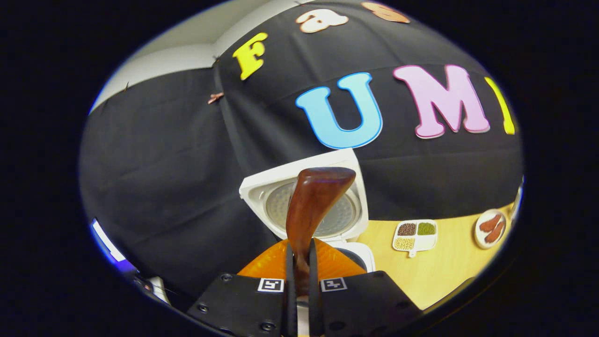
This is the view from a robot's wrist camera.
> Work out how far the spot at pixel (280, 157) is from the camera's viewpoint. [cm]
74.0 centimetres
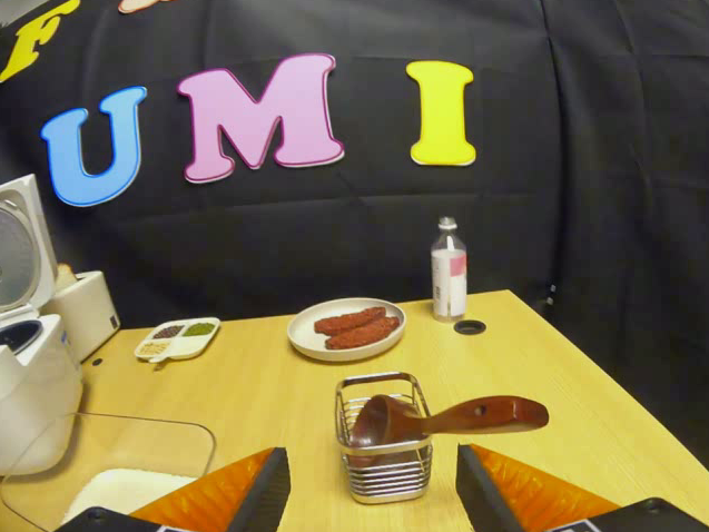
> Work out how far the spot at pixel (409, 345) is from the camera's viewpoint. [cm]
53.0 centimetres
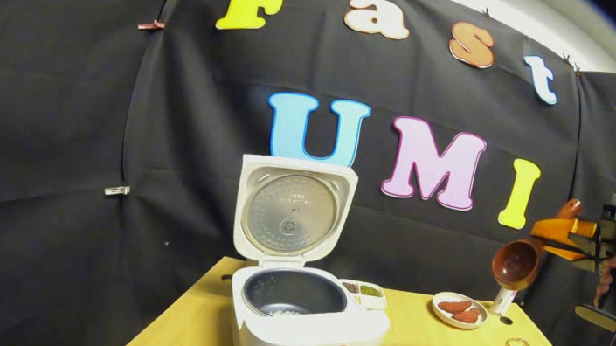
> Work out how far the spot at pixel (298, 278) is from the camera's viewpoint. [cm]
54.8 centimetres
